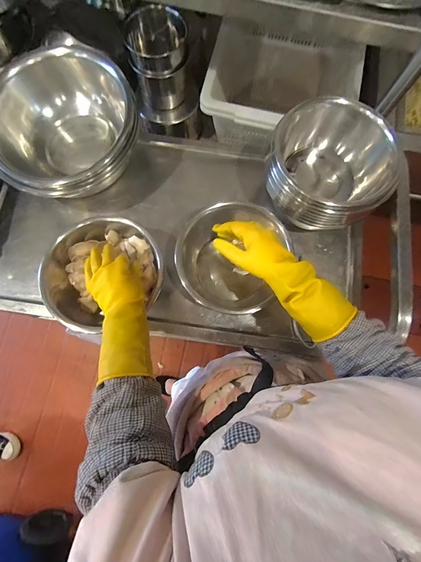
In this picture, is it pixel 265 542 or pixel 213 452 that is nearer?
pixel 265 542

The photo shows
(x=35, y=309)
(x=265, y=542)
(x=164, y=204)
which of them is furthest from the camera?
(x=164, y=204)

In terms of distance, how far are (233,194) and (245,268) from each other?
0.31 m

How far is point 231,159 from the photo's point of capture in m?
0.71

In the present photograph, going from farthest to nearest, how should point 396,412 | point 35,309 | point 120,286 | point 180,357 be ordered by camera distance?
point 180,357, point 35,309, point 120,286, point 396,412

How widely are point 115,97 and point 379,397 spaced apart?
0.70 metres

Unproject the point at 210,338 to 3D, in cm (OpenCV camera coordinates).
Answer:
(0.1, 12.9, 60.6)

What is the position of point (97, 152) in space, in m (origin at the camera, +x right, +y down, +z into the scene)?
(-0.282, -0.321, 0.679)

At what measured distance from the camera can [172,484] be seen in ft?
0.86

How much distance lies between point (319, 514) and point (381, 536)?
3.6 centimetres

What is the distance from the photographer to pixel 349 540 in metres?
0.17

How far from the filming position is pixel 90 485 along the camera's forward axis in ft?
0.91

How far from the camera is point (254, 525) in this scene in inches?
7.46

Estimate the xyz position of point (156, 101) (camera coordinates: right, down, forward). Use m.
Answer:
(-0.159, -0.527, 0.802)

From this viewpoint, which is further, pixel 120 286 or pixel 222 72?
pixel 222 72

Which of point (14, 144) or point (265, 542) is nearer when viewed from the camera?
point (265, 542)

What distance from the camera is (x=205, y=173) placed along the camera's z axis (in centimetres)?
71.8

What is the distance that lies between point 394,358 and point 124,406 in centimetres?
34.5

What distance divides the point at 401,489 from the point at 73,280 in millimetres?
587

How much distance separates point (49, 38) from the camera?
2.427 ft

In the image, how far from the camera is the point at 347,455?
21.1 cm

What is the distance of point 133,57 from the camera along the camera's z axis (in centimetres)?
68.2

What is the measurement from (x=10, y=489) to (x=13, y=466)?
0.09 metres
